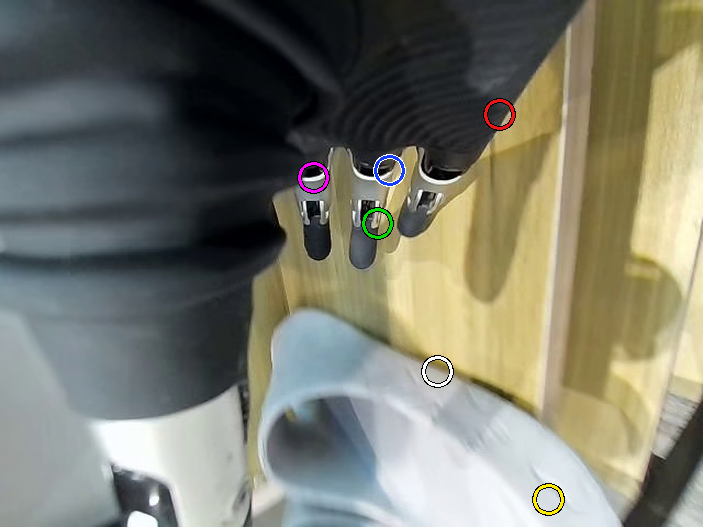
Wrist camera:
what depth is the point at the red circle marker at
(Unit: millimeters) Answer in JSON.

{"value_mm": 67}

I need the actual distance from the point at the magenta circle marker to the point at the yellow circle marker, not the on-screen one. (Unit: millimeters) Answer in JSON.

{"value_mm": 153}

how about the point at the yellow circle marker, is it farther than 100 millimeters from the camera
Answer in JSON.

{"value": true}

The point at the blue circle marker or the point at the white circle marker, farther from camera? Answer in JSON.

{"value": "point at the white circle marker"}

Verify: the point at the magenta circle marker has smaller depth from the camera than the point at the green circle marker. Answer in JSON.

{"value": true}

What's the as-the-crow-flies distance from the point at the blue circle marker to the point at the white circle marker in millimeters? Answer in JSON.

{"value_mm": 103}

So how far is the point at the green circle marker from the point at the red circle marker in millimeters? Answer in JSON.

{"value_mm": 78}

